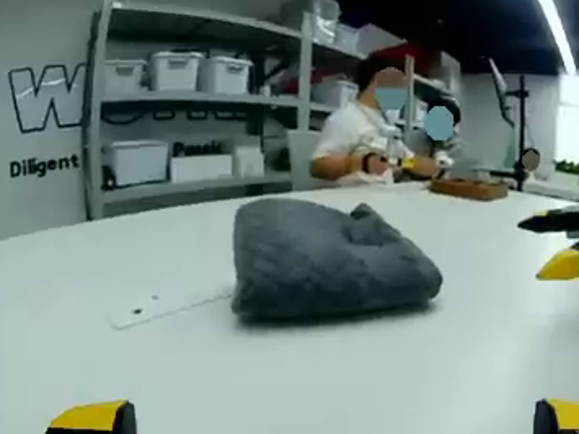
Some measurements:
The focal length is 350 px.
[request] Give an estimate of the overall length of the thick grey towel. No need to be exact. Tell me briefly.
[reply] The estimated length of the thick grey towel is 7 inches.
[request] Could you estimate how far the thick grey towel is from the camera? No need to be exact. Tell me briefly.
[reply] The thick grey towel has a depth from the camera of 12 inches.
